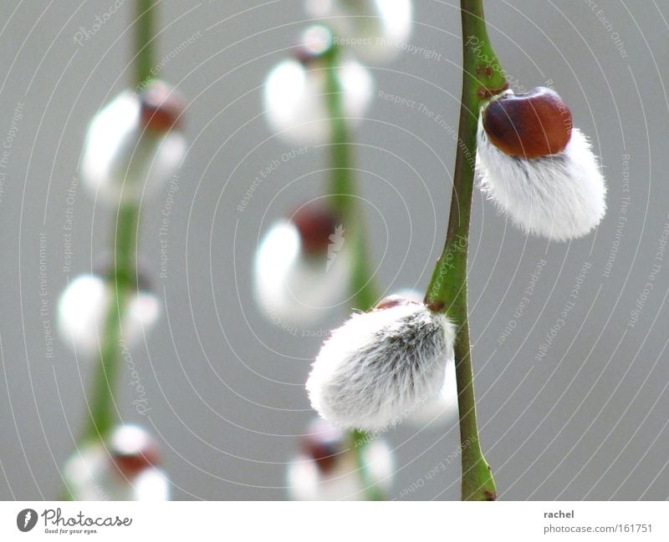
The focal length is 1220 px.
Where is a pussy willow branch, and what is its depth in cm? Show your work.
Position in the image: (351, 225)
Edges: (334, 45), (375, 499)
Apparent span = sqrt((375 - 334)^2 + (499 - 45)^2) = 456 px
Physical span: about 4.9 cm
Distance from the camera = focal length * physical span / apparent span = 1220 * 4.9 / 456 = 13.1 cm
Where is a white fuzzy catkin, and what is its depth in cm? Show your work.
Position in the image: (380, 367)
Edges: (315, 408), (451, 323)
Apparent span = sqrt((451 - 315)^2 + (408 - 323)^2) = 160 px
Physical span: about 1.3 cm
Distance from the camera = focal length * physical span / apparent span = 1220 * 1.3 / 160 = 9.9 cm
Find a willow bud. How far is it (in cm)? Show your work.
Position in the image: (539, 166)
Edges: (497, 96), (581, 235)
Apparent span = sqrt((581 - 497)^2 + (235 - 96)^2) = 162 px
Physical span: about 1.3 cm
Distance from the camera = focal length * physical span / apparent span = 1220 * 1.3 / 162 = 9.8 cm
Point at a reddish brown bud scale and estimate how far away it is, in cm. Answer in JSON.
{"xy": [528, 124], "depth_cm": 9.8}
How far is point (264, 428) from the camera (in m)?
0.141
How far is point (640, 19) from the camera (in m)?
0.141
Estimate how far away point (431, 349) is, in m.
0.100
